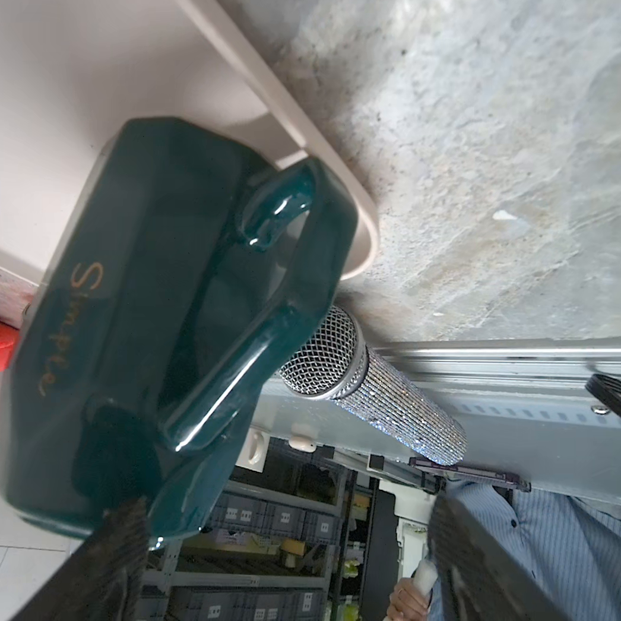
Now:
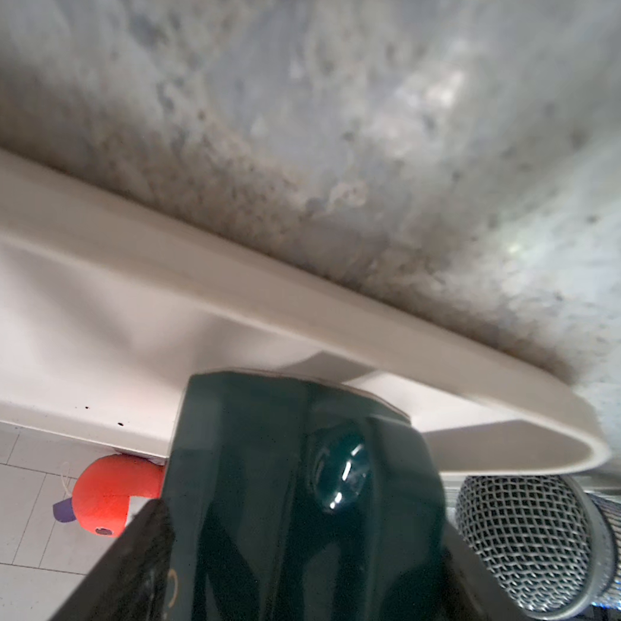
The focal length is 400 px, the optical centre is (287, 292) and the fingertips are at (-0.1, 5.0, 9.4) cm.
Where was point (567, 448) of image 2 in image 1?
[358, 253]
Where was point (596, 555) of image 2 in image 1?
[354, 360]
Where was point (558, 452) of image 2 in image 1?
[353, 258]
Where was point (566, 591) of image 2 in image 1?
[329, 381]
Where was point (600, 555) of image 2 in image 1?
[356, 362]
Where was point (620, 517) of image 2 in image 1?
[375, 356]
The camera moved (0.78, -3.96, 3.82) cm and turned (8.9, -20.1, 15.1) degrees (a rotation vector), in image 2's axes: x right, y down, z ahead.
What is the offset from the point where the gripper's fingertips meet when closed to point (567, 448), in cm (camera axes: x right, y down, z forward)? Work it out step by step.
In image 1: (358, 253)
Lens distortion: small
With the camera's turn undone = (358, 253) rotated by (-8.9, 20.1, -15.1) degrees = (510, 275)
Disparity in y = 275 - 448 = -173 px
Pixels from centre = 275 - 292 = -17 px
Depth = (focal length · move down - pixels from centre · move ahead) / disparity = (400 · (-3.96) - (-17) · 3.82) / (-173) = (-1584 - (-64.94)) / (-173) = -1519.06 / (-173) = 8.8 cm
Right of the camera ≈ 6.2 cm
Down from the camera ≈ 3.2 cm
From the fingertips = (right, down, depth) - fingertips = (6.2, 3.2, 8.8) - (-0.1, 5.0, 9.4) = (6.3, -1.8, -0.6) cm
Between the fingers? no
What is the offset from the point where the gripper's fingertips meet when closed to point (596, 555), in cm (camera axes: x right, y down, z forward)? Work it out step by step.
In image 1: (354, 360)
Lens distortion: small
With the camera's turn undone = (354, 360) rotated by (-8.9, 20.1, -15.1) degrees = (548, 396)
Disparity in y = 396 - 555 = -159 px
Pixels from centre = 396 - 292 = 104 px
Depth = (focal length · move down - pixels from centre · move ahead) / disparity = (400 · (-3.96) - 104 · 3.82) / (-159) = (-1584 - 397.28) / (-159) = -1981.28 / (-159) = 12.5 cm
Right of the camera ≈ 9.8 cm
Down from the camera ≈ 7.7 cm
From the fingertips = (right, down, depth) - fingertips = (9.8, 7.7, 12.5) - (-0.1, 5.0, 9.4) = (9.9, 2.7, 3.1) cm
Between the fingers? no
